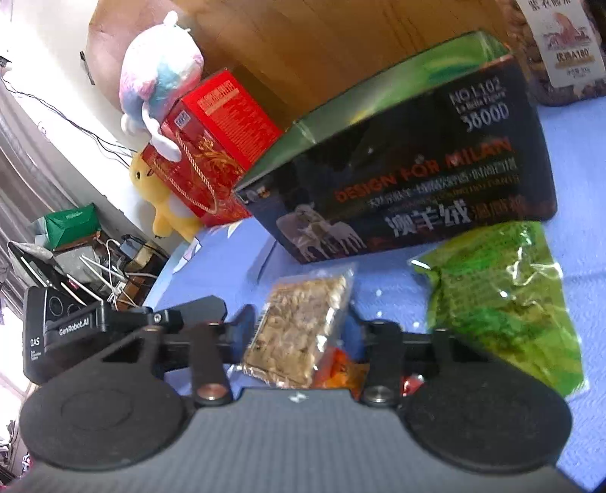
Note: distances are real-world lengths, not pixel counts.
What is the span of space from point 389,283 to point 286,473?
0.13m

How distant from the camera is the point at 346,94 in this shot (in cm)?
22.7

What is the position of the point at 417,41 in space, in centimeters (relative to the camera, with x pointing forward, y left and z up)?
(23.4, -13.8, 22.5)

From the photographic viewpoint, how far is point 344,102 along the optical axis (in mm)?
228

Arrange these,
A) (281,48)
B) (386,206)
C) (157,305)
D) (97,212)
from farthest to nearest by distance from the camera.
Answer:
(97,212)
(157,305)
(281,48)
(386,206)

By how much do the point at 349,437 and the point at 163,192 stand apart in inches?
20.83

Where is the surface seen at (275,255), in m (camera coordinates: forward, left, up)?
(0.266, 0.018, -0.011)

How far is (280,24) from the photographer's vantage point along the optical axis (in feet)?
0.91

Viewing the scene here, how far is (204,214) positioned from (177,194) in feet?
0.20

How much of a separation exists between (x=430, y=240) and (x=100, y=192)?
763 millimetres

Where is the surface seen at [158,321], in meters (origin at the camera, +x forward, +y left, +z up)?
(0.139, 0.075, -0.044)

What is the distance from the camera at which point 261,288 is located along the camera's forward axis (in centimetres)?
24.3

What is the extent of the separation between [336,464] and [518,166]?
5.06 inches

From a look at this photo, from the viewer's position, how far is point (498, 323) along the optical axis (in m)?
0.09

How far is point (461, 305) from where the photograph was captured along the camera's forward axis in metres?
0.10

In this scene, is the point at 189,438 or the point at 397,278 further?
the point at 397,278

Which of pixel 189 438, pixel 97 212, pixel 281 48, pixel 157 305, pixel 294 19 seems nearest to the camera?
pixel 189 438

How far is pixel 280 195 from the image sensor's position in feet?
0.59

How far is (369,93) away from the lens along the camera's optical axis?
0.678 ft

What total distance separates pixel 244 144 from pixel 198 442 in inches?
13.63

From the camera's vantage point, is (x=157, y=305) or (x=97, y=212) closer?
(x=157, y=305)

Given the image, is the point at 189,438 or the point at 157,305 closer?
the point at 189,438

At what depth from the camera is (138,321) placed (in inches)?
5.33
